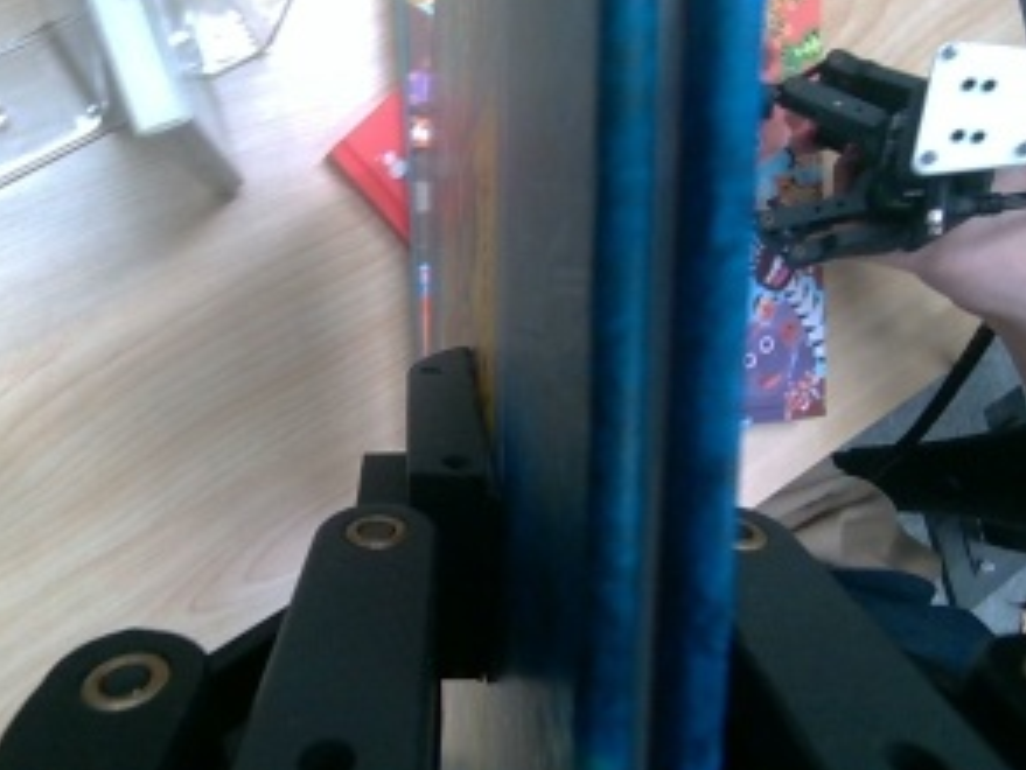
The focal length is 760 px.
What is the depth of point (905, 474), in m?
0.548
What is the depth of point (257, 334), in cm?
35.9
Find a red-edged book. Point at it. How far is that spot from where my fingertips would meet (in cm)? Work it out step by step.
Where the fingertips would meet: at (498, 416), depth ≈ 11.2 cm
Red-edged book: at (365, 155), depth ≈ 36.1 cm
Forward = object depth - fingertip depth = 36.1 - 11.2 = 24.9 cm
Right of the fingertips ≈ -4.1 cm
Down from the fingertips ≈ -11.9 cm
Distance = √(forward² + right² + down²) = √(24.9² + (-4.1)² + (-11.9)²) = 27.9 cm
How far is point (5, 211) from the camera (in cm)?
31.9
